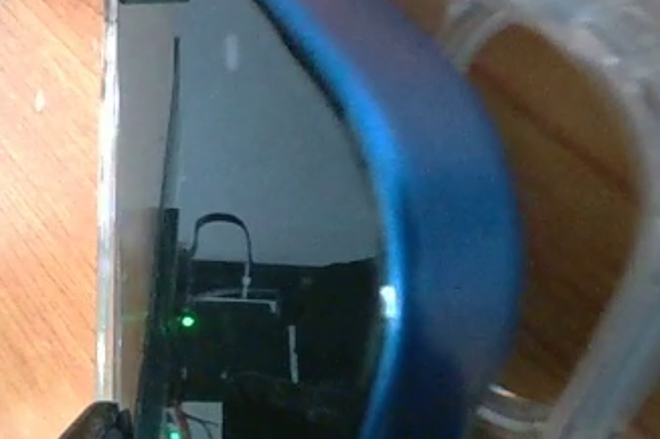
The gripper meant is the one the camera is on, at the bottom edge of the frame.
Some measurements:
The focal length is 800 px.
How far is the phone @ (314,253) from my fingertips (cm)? roughly 3.1cm
